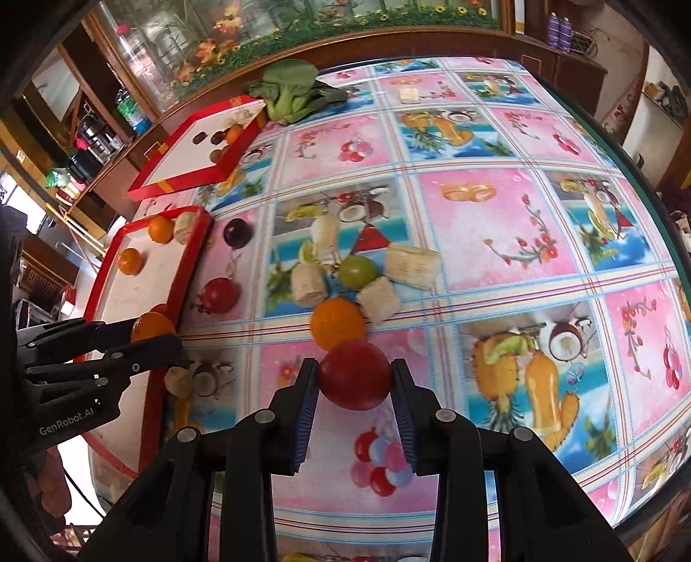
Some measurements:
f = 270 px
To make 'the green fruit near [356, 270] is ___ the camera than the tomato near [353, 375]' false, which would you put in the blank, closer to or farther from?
closer to
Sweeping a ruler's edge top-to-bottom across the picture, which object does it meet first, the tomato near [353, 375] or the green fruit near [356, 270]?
the green fruit
